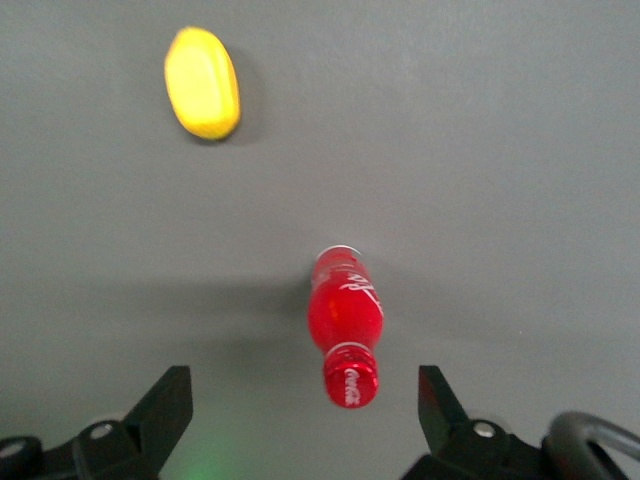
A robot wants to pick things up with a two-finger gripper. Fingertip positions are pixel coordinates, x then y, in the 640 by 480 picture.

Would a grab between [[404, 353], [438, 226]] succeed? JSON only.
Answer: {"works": false, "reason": "misses"}

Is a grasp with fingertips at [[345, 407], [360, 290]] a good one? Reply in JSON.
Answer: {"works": true}

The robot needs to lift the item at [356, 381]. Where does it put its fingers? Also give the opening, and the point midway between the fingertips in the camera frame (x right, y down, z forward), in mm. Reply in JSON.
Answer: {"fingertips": [[302, 357], [392, 344]], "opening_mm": 45, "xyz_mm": [11, 54, 190]}

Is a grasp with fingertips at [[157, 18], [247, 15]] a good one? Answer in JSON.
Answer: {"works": false, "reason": "misses"}

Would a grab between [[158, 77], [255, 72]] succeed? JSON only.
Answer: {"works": true}

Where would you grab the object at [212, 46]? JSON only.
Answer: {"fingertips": [[165, 91], [252, 87]]}

